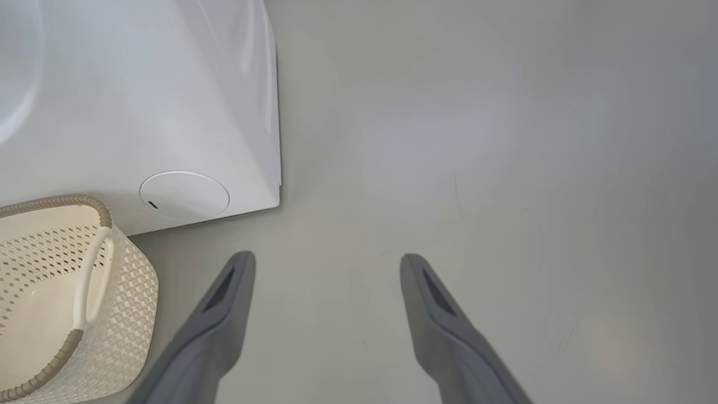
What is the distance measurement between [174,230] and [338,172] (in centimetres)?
23.6

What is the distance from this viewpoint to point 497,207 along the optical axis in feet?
1.427

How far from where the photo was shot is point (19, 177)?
1.096 ft

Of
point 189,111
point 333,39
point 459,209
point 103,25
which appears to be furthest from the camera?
point 333,39

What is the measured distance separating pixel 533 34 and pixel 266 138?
450 millimetres

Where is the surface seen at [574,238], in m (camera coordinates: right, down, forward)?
(0.222, 0.038, 0.404)

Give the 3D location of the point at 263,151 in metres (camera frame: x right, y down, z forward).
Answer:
(-0.109, -0.058, 0.410)

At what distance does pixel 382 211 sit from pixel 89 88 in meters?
0.322

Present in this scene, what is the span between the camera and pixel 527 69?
55.0 centimetres

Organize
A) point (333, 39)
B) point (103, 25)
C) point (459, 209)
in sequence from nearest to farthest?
point (103, 25) < point (459, 209) < point (333, 39)

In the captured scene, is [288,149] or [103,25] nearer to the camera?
[103,25]

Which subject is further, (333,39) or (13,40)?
(333,39)

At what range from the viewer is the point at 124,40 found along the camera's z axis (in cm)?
24.6

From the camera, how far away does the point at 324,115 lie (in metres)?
0.552

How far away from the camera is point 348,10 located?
0.695 meters

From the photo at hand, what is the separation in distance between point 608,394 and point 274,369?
0.295 m

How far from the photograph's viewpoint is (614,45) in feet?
1.817

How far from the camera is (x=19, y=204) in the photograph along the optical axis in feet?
1.189

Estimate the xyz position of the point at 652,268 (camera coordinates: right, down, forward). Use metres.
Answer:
(0.279, 0.064, 0.375)

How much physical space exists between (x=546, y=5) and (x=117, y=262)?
0.723 metres

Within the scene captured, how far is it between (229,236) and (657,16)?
697 millimetres

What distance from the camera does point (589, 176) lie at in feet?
1.451

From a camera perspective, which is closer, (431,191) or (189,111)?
(189,111)
